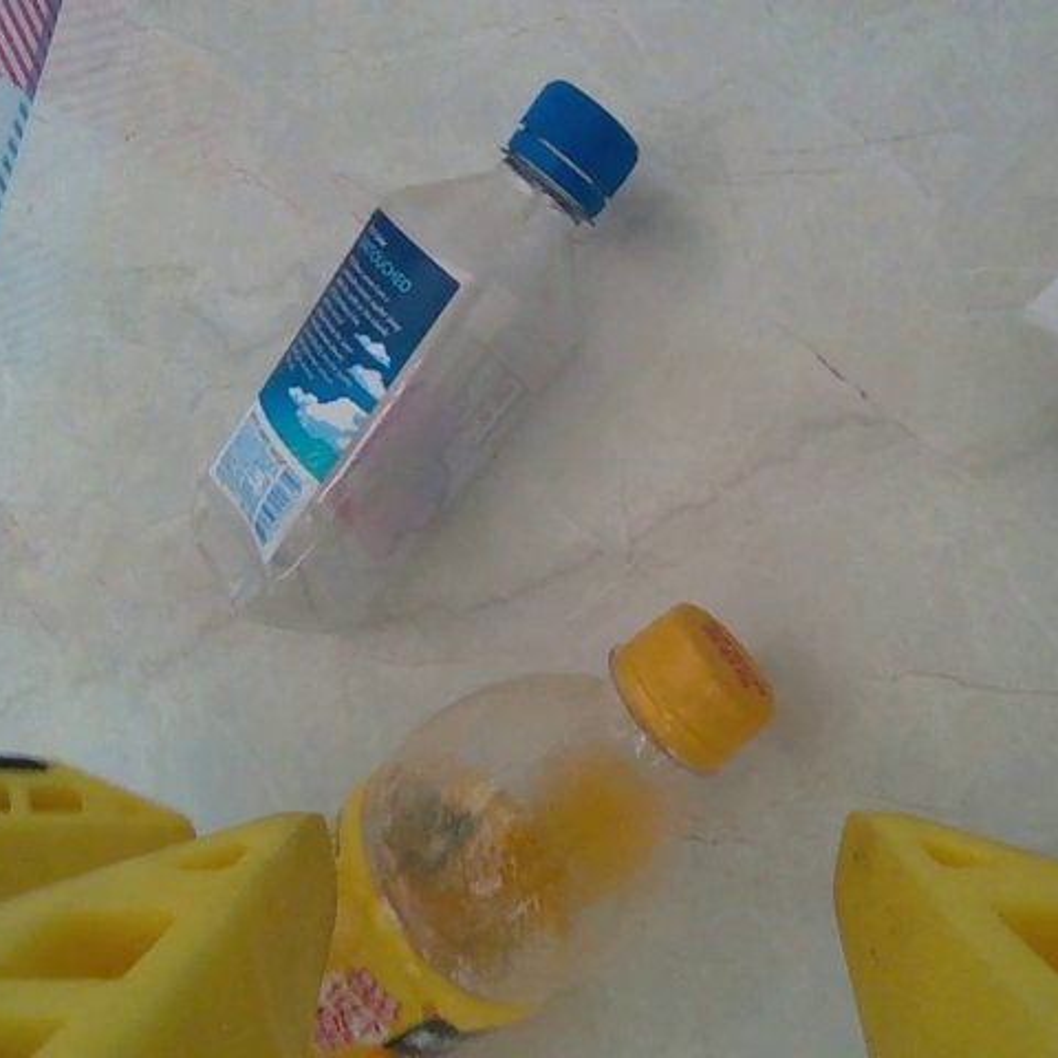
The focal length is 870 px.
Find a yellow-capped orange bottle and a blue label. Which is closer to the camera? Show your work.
Yellow-capped orange bottle: at (505, 847), depth ≈ 17.1 cm
Blue label: at (355, 331), depth ≈ 21.7 cm
Comparison: 17.1 < 21.7
Closer: yellow-capped orange bottle
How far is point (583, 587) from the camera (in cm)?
23.3
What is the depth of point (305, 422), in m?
0.22
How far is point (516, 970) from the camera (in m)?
0.17
